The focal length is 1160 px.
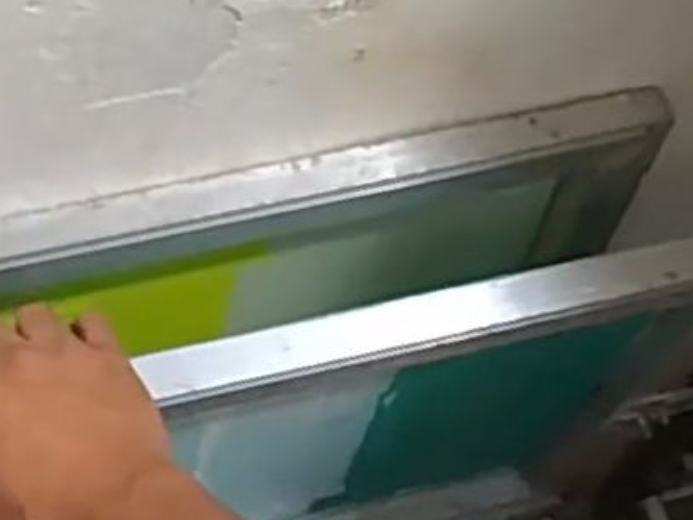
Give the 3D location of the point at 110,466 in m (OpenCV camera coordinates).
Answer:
(-0.102, 0.089, 0.491)

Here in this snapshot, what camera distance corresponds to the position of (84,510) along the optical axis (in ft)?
1.572

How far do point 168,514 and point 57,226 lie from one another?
201mm

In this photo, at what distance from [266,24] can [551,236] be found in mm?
307

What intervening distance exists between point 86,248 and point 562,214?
318 mm

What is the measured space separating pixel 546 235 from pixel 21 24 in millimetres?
404

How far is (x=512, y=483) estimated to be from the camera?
103.0cm

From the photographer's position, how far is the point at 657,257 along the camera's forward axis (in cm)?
62.5

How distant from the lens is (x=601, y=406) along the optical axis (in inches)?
32.46

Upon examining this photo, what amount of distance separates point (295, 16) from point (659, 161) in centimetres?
30.4

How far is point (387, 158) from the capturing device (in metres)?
0.648

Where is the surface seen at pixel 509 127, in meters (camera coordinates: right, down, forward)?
(0.090, -0.073, 0.670)

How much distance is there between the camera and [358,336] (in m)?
0.599

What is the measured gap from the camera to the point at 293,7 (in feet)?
1.753

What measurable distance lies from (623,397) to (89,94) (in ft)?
1.495

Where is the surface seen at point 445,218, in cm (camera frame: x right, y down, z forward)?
(6.0, -2.5, 72.7)

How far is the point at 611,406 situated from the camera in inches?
32.58

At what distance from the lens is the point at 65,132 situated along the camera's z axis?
566 mm
